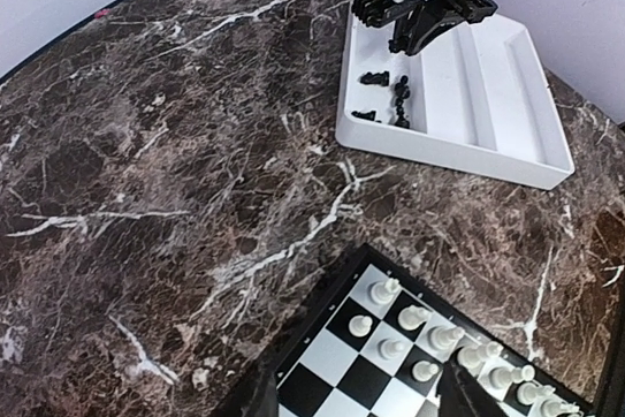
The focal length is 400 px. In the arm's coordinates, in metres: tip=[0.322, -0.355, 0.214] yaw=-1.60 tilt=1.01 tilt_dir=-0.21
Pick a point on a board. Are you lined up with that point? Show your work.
Board: pixel (350, 400)
Spot straight below the gripper: (285, 396)
Gap right in the picture: about 0.046 m
Gap up in the picture: about -0.002 m
Picture right, in the arm's axes = (cos(yaw), sin(yaw)) = (cos(-1.60), sin(-1.60)) = (-0.029, -1.000)
Picture up, in the arm's axes = (-sin(yaw), cos(yaw)) = (1.000, -0.029)
Move = gap right * picture right + gap up * picture up = 0.046 * (-0.029, -1.000) + (-0.002) * (1.000, -0.029) = (-0.003, -0.046) m
Goal = tip + move = (0.322, -0.355) + (-0.003, -0.046) = (0.319, -0.401) m
Length of the move = sqrt((-0.003)^2 + (-0.046)^2) = 0.046 m
Lined up (within 0.02 m)? 0.046 >= 0.02, so no
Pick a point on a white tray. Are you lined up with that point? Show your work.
White tray: pixel (480, 110)
Spot straight below the gripper: (285, 396)
Gap right in the picture: about 0.201 m
Gap up in the picture: about 0.295 m
Picture right, in the arm's axes = (cos(yaw), sin(yaw)) = (cos(-1.60), sin(-1.60)) = (-0.029, -1.000)
Picture up, in the arm's axes = (-sin(yaw), cos(yaw)) = (1.000, -0.029)
Move = gap right * picture right + gap up * picture up = 0.201 * (-0.029, -1.000) + 0.295 * (1.000, -0.029) = (0.289, -0.210) m
Goal = tip + move = (0.322, -0.355) + (0.289, -0.210) = (0.611, -0.565) m
Length of the move = sqrt(0.289^2 + (-0.210)^2) = 0.357 m
Lined up (within 0.02 m)? 0.357 >= 0.02, so no
